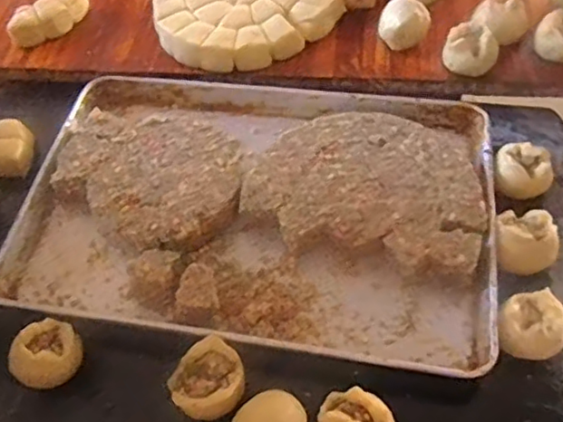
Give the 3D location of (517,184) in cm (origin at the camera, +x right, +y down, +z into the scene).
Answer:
(30.3, -3.4, 80.9)

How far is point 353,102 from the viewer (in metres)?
0.904

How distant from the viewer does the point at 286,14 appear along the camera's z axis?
98.0 cm

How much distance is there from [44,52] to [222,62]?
31.5 centimetres

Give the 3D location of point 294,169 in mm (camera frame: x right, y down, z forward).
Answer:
(16, -54, 806)

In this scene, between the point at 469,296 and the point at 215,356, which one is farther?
the point at 469,296

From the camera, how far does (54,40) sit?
1.031m

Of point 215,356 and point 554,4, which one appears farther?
point 554,4

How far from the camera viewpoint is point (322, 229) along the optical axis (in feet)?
2.498

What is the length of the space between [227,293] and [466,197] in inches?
12.45

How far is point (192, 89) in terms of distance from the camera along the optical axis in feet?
3.085

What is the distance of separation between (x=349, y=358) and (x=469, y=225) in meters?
0.219

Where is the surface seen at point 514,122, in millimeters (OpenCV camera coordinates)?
(345, -131, 931)

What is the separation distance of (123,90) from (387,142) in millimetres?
430

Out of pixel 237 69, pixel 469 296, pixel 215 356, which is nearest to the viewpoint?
pixel 215 356

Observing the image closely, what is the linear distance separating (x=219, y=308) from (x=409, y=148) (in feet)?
1.073

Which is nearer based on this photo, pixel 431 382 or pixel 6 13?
pixel 431 382

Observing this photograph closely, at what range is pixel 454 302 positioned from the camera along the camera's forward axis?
75.5 cm

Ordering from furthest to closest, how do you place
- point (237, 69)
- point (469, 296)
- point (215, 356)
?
point (237, 69) → point (469, 296) → point (215, 356)

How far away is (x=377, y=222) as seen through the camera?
0.763m

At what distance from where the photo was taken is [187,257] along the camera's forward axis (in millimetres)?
779

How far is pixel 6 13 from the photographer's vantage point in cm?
104.4

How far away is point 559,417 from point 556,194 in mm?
307
